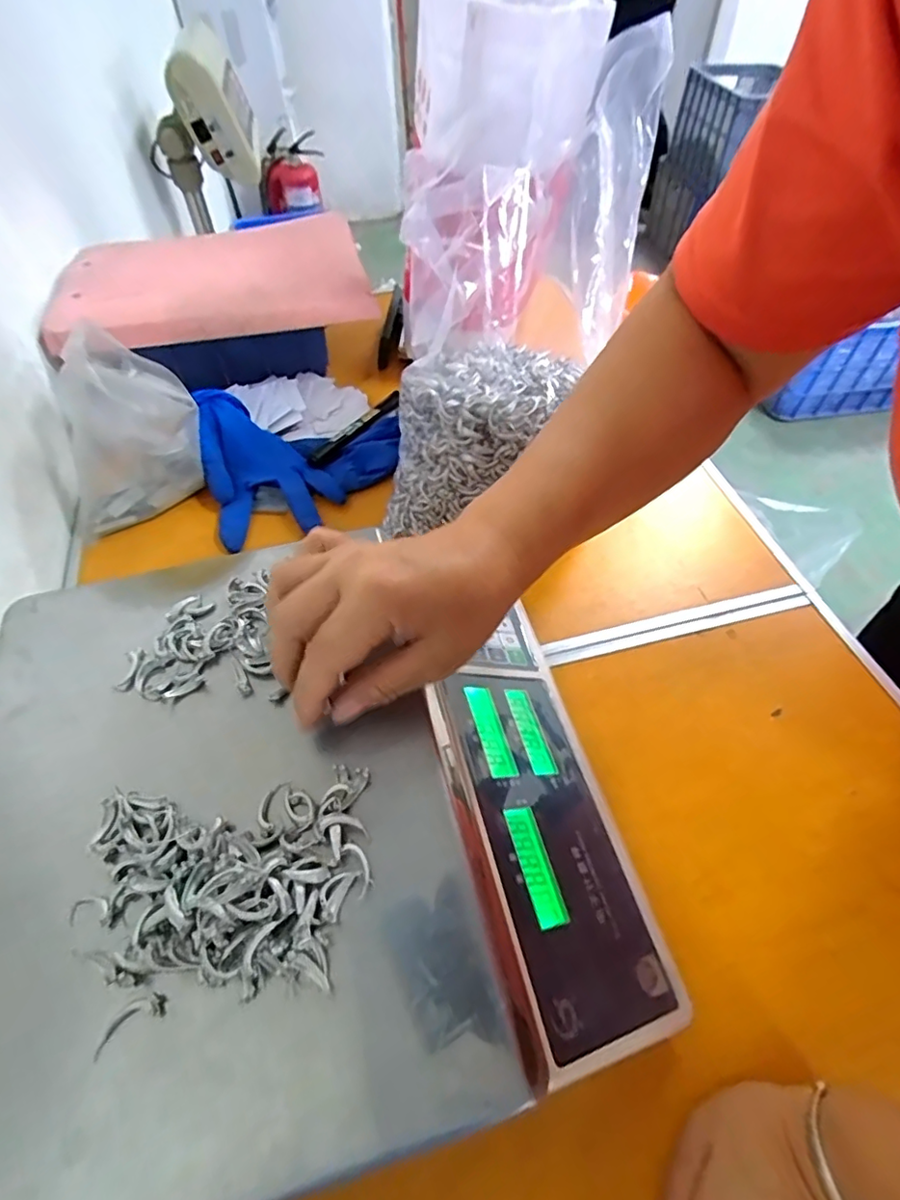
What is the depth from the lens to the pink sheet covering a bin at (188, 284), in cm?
60.4
